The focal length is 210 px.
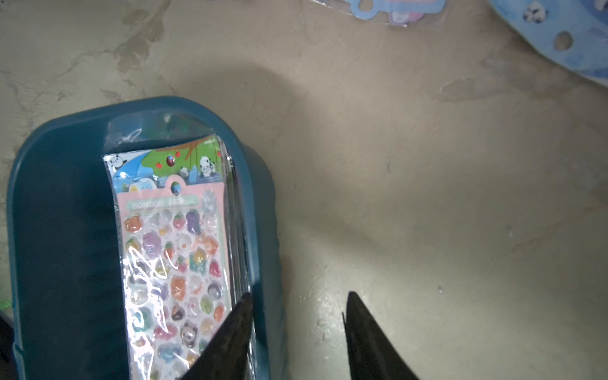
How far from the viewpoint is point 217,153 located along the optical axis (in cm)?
13.4

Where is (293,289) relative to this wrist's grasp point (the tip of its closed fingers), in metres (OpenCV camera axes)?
(-0.005, 0.019, 0.064)

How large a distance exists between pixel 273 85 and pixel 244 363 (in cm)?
16.0

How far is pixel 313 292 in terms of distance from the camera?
15.6cm

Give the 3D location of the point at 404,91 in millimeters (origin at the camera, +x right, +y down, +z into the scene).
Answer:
(71, -61, 145)

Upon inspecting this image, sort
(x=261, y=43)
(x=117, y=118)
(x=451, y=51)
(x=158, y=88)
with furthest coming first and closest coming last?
(x=158, y=88) > (x=261, y=43) > (x=451, y=51) > (x=117, y=118)

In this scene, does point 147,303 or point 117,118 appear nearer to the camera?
point 117,118

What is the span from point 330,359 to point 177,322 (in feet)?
0.354

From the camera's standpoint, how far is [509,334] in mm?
132

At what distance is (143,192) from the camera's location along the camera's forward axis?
144 mm

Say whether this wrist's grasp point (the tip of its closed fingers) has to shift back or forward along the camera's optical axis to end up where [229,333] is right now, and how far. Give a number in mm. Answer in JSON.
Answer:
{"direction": "back", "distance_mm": 24}

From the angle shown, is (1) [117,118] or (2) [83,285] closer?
(1) [117,118]

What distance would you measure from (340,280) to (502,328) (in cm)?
10.1

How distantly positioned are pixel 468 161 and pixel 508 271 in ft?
0.223

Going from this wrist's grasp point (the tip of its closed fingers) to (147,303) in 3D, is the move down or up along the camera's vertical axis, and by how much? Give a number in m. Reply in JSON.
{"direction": "down", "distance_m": 0.022}

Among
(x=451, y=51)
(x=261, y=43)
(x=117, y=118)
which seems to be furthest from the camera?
(x=261, y=43)

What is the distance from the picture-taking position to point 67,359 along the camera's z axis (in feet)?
0.448

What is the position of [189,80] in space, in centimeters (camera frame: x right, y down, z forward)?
(-9.5, -8.6, 18.3)

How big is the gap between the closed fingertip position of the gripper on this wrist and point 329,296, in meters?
0.066

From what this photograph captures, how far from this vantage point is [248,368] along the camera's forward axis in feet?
0.289

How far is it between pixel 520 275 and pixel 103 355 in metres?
0.282

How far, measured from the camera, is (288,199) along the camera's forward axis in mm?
161

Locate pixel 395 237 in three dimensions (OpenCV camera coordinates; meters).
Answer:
(0.065, 0.031, 0.146)

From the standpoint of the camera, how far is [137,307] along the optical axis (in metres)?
0.146

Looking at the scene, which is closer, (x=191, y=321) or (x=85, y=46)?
(x=191, y=321)

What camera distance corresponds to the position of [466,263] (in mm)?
137

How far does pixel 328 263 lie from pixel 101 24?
0.963ft
